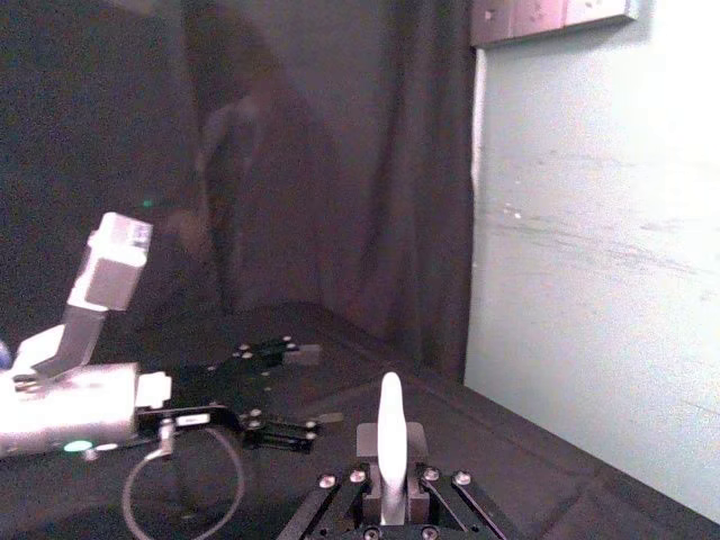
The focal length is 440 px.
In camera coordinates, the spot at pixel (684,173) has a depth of 23.7in.
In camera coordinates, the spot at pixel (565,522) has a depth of 14.7in.
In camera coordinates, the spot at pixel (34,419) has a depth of 11.5in.
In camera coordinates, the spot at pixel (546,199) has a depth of 30.3in.
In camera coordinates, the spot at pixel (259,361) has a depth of 15.1in.
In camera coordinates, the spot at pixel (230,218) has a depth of 30.3in.
